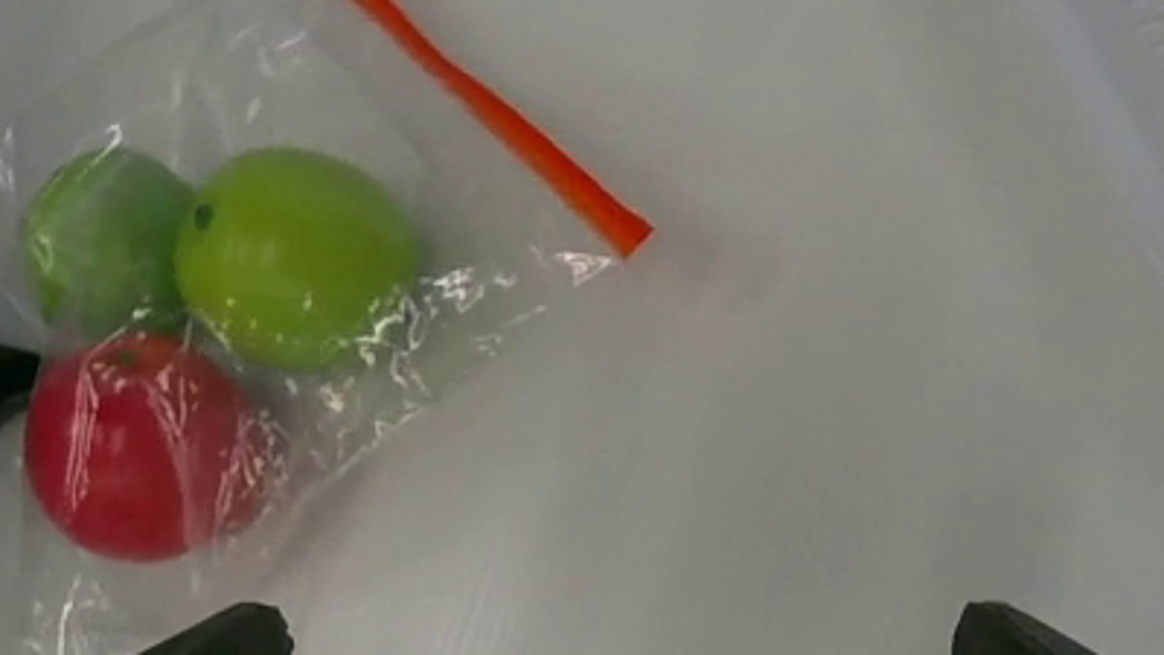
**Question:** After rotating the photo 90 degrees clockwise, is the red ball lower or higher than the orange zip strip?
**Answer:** higher

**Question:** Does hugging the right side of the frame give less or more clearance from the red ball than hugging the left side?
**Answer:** more

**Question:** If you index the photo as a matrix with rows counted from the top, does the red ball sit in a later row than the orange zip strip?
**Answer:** yes

